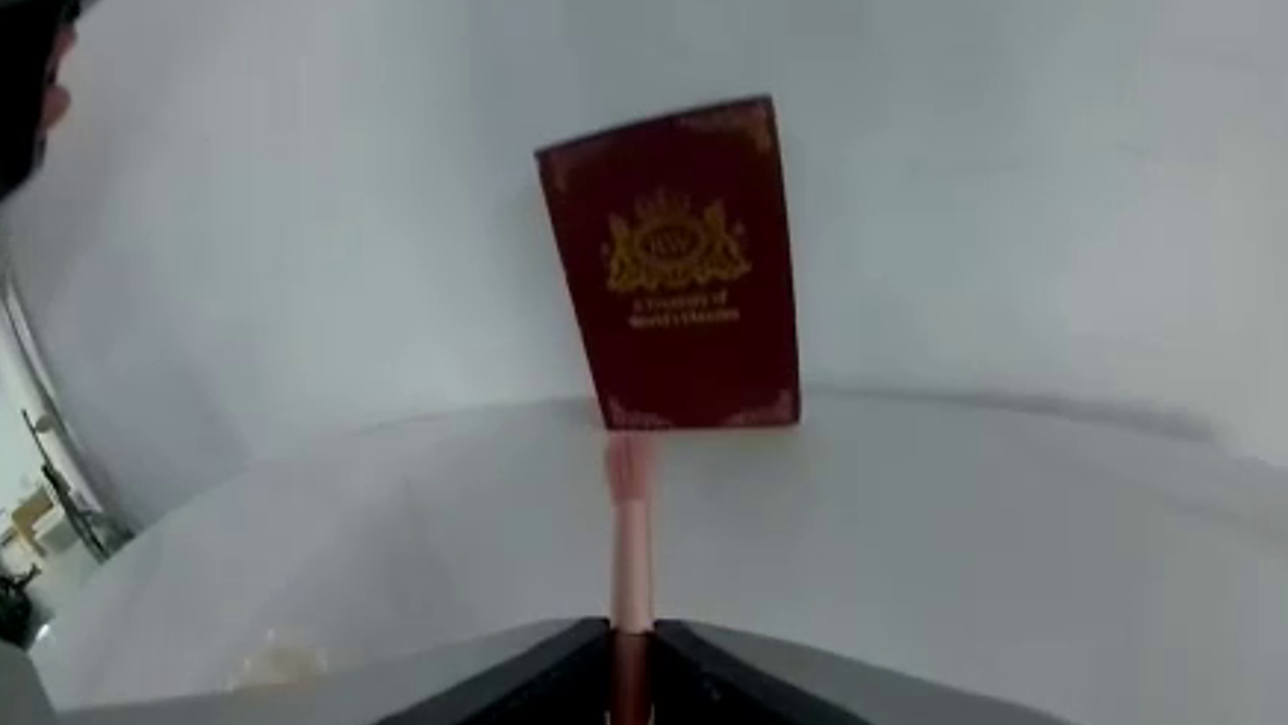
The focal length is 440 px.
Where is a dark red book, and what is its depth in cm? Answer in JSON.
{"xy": [667, 216], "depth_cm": 25.8}
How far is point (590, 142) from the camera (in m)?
0.248
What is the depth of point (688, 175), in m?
0.242
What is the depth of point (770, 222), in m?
0.241
